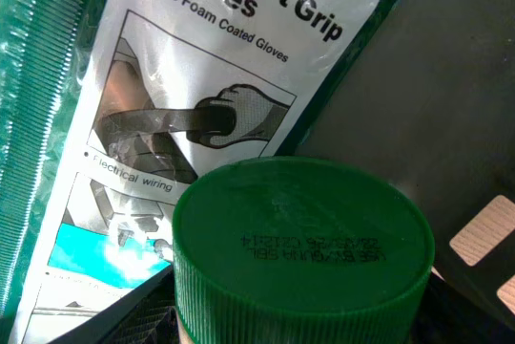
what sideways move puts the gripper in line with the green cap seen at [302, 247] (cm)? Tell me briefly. Probably 0.4 centimetres right.
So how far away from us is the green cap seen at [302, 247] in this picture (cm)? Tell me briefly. Roughly 6.9 centimetres.
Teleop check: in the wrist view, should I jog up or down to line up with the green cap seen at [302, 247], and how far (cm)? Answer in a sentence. The green cap seen at [302, 247] is 2.7 centimetres up.
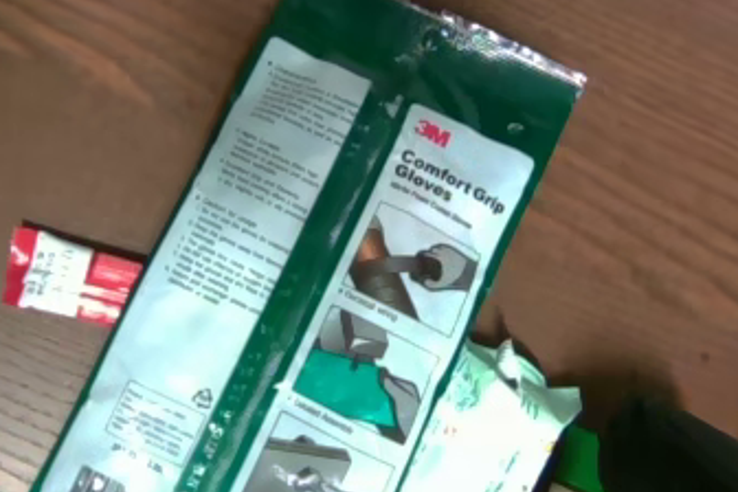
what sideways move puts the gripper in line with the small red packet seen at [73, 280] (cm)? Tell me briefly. Probably 8.5 centimetres left.
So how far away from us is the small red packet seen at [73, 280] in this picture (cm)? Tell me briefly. Roughly 30.0 centimetres.
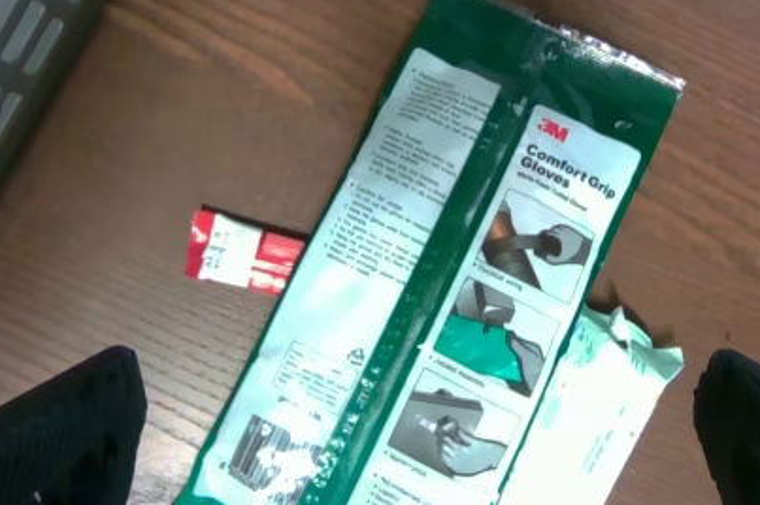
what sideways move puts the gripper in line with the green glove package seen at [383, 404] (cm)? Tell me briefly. Probably 1.4 centimetres left.
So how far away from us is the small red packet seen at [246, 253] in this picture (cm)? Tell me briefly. Roughly 30.4 centimetres.
